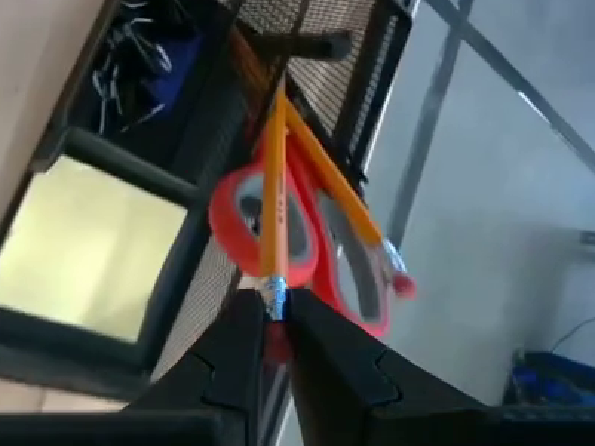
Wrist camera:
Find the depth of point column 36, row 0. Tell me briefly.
Roughly 0.7 ft from the viewpoint.

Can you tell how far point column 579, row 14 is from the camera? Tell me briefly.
Somewhere near 7.9 ft.

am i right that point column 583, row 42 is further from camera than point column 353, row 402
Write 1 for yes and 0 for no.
1

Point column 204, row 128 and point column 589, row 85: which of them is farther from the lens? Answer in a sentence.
Point column 589, row 85 sits farther back.

